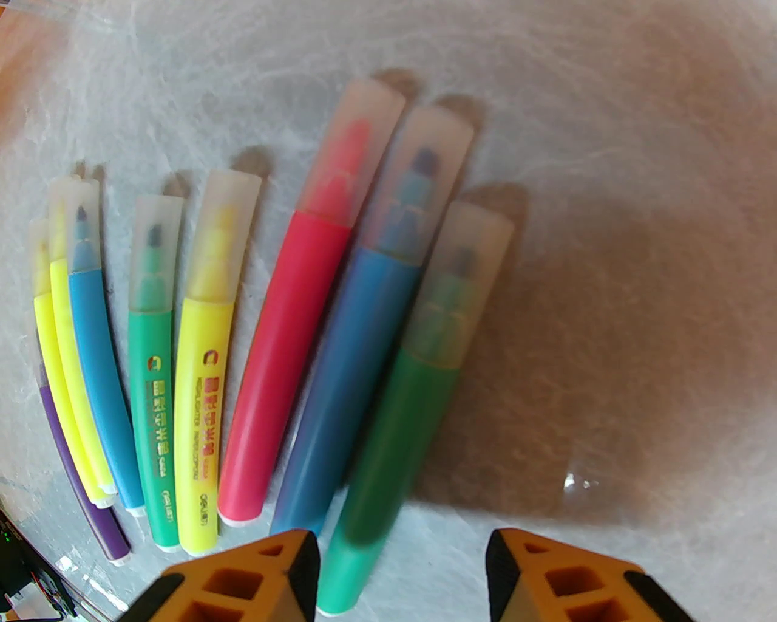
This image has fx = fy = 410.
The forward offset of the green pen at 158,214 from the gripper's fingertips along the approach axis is 5.2 cm.
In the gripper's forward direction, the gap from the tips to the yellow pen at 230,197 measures 4.5 cm.
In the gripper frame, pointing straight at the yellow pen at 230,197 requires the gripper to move up.
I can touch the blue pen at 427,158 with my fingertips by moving 0.6 cm to the right, 8.0 cm up and 4.4 cm forward.
